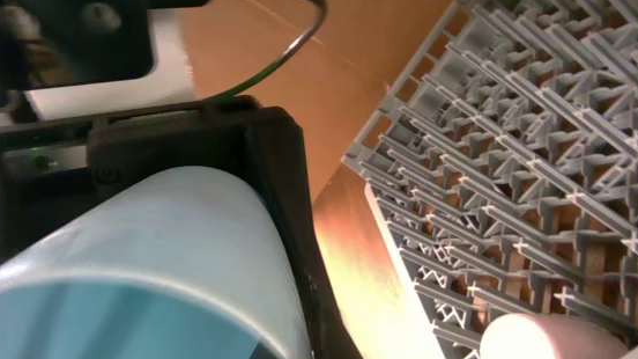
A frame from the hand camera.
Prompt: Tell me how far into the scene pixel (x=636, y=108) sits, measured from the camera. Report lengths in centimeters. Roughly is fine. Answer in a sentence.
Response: Looking through the camera, pixel (x=636, y=108) is about 34 centimeters away.

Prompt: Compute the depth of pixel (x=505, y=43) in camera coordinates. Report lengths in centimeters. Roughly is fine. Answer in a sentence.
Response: In camera coordinates, pixel (x=505, y=43) has a depth of 54 centimeters.

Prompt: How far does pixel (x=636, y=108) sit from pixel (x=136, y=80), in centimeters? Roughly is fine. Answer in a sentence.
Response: A straight line from pixel (x=136, y=80) to pixel (x=636, y=108) would be 41 centimeters long.

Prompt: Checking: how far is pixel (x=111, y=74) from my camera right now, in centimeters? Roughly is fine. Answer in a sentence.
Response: In this image, the depth of pixel (x=111, y=74) is roughly 12 centimeters.

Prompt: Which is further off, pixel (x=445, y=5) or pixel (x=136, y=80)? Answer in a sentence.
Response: Between pixel (x=136, y=80) and pixel (x=445, y=5), the one that lies farther from the camera is pixel (x=445, y=5).

